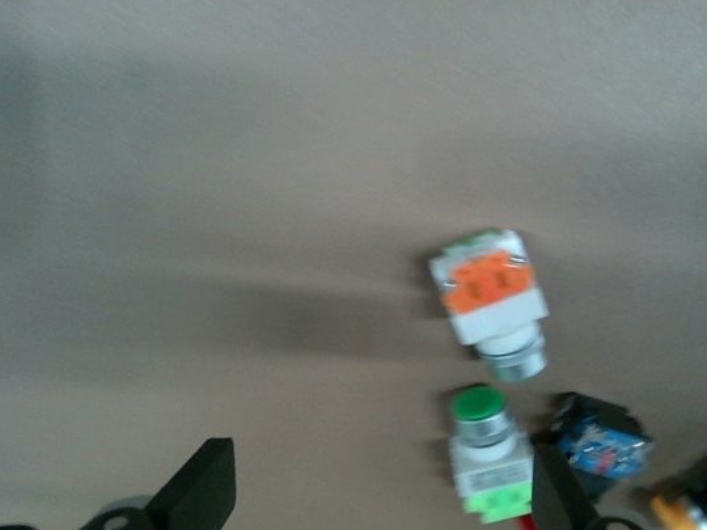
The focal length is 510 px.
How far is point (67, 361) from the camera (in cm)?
23.7
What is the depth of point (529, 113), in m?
0.203
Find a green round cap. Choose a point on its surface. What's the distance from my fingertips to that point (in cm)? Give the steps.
Where the fingertips would meet: pixel (384, 473), depth ≈ 16.4 cm
Green round cap: pixel (478, 403), depth ≈ 23.9 cm
Ahead = object depth - fingertip depth = 23.9 - 16.4 = 7.5 cm
Right of the fingertips ≈ 3.9 cm
Down from the fingertips ≈ -0.5 cm
Total distance = sqrt(ahead^2 + right^2 + down^2) = sqrt(7.5^2 + 3.9^2 + (-0.5)^2) = 8.5 cm
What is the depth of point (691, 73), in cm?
20.1
